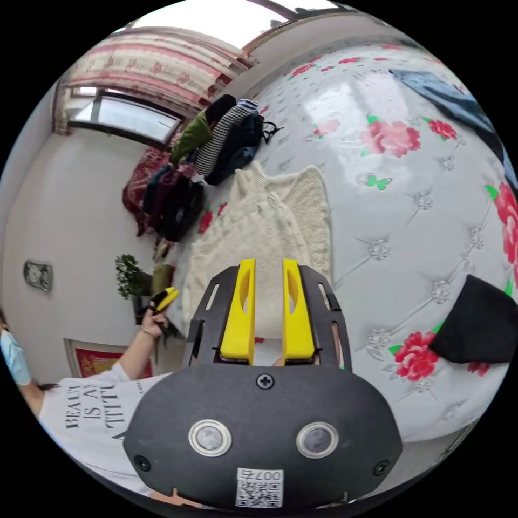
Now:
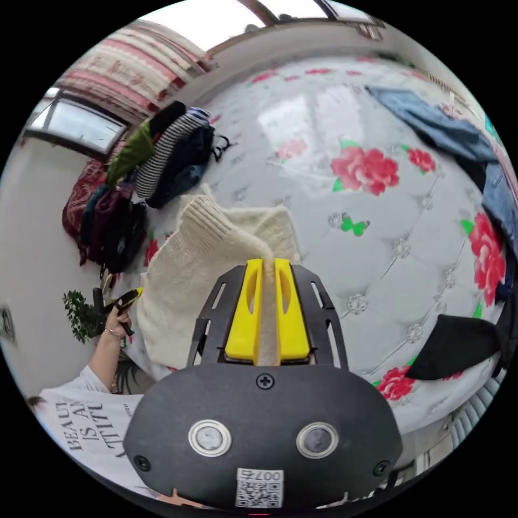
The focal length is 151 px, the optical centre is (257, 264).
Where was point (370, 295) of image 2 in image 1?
[393, 242]
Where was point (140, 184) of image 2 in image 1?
[200, 163]
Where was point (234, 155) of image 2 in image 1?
[280, 137]
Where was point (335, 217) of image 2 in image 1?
[361, 176]
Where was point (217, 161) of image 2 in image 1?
[266, 143]
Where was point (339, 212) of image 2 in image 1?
[365, 172]
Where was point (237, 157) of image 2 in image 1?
[283, 138]
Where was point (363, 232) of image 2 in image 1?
[386, 186]
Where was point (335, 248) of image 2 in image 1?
[360, 200]
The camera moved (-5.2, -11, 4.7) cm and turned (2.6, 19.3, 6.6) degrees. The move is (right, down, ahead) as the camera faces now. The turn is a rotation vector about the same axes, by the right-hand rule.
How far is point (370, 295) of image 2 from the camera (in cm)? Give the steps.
Match in image 1: (393, 242)
Lens distortion: too large to triangulate
Depth ≈ 23.2 cm
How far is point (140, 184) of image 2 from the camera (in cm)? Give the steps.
Match in image 1: (200, 163)
Lens distortion: too large to triangulate
Depth ≈ 51.6 cm
